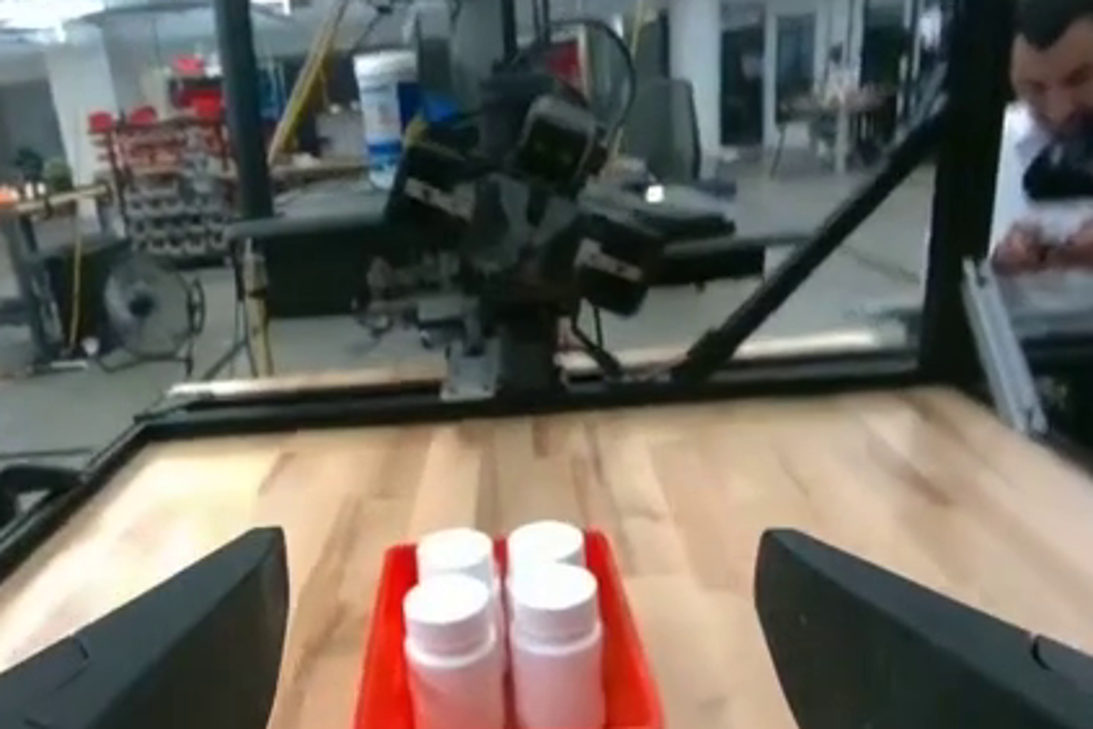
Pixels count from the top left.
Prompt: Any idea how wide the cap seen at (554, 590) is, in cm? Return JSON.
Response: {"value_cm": 3.6}

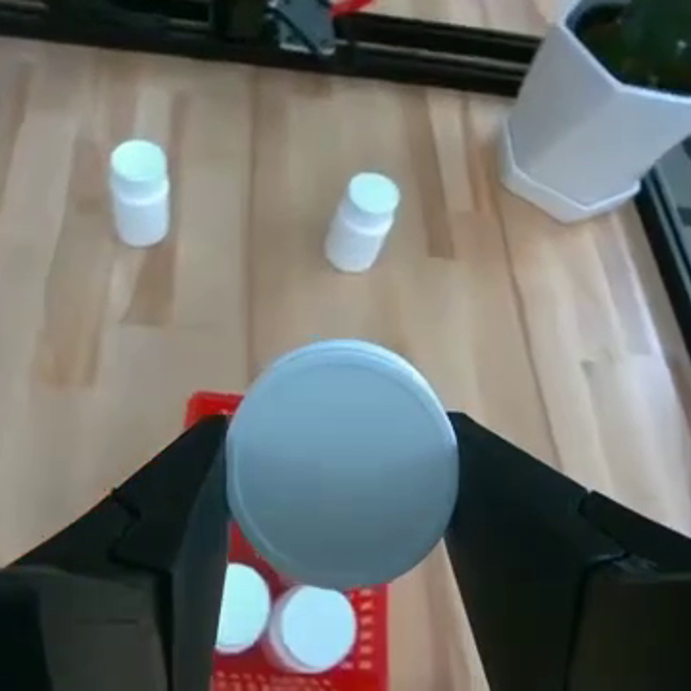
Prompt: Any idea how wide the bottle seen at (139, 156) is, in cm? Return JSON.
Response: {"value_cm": 3.7}

